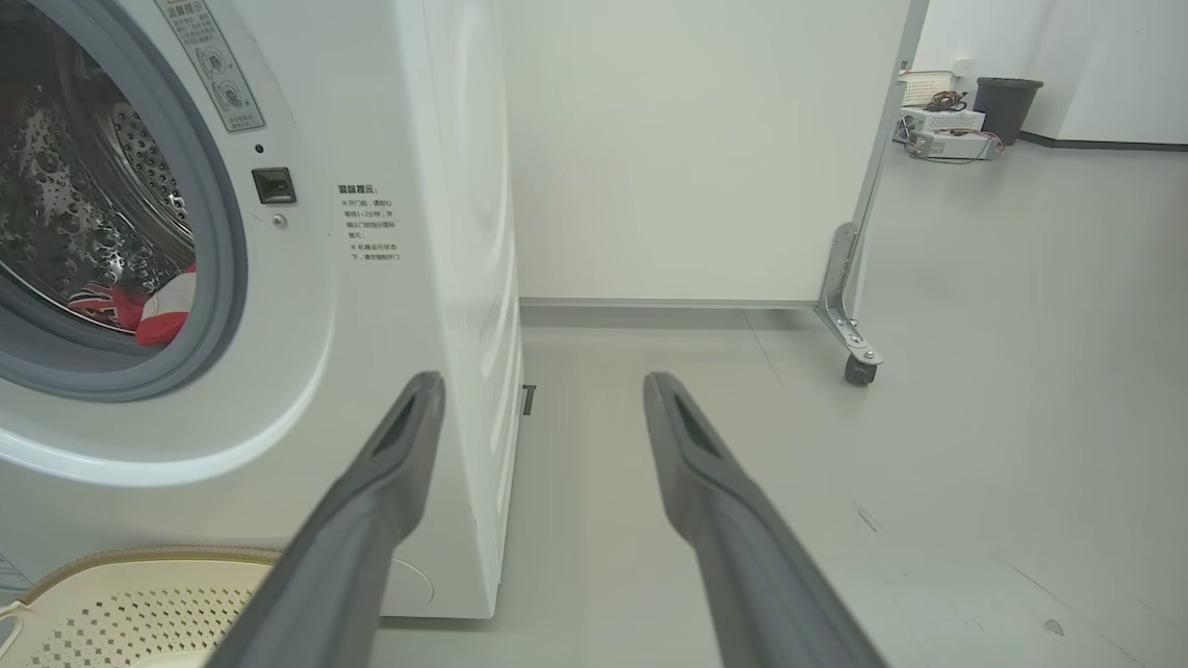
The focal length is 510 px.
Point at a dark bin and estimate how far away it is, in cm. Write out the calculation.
Pixel: (1005, 107)
Edges: (974, 105), (1026, 114)
Span in pixels = √((1026 - 974)² + (114 - 105)²) = 53 px
Real span ≈ 26.9 cm
Distance = focal length · real span / span in pixels = 510 · 26.9 / 53 = 258.8 cm
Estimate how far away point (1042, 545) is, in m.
0.58
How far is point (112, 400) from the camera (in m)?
0.40
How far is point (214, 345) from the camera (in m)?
0.36
